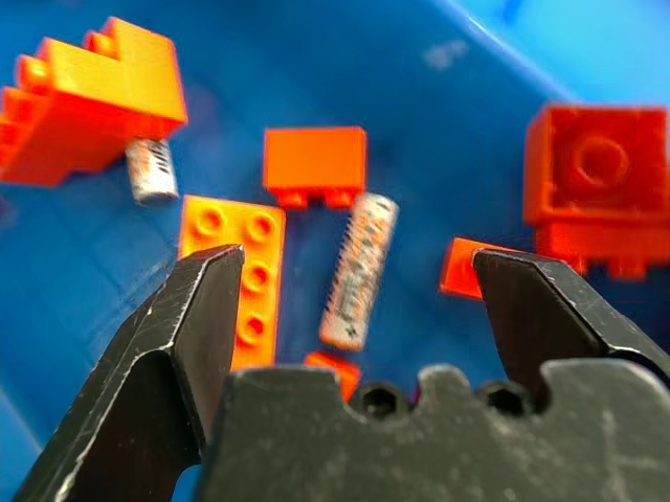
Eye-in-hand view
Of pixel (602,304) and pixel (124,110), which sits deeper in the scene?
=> pixel (124,110)
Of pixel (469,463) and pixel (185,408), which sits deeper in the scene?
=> pixel (185,408)
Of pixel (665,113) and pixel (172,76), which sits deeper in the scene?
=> pixel (172,76)
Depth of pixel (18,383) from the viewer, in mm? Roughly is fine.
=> 147 mm
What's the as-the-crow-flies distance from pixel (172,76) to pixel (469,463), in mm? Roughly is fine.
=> 148 mm
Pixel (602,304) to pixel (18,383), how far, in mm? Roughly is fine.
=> 181 mm
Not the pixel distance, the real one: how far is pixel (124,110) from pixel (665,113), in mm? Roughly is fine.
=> 153 mm
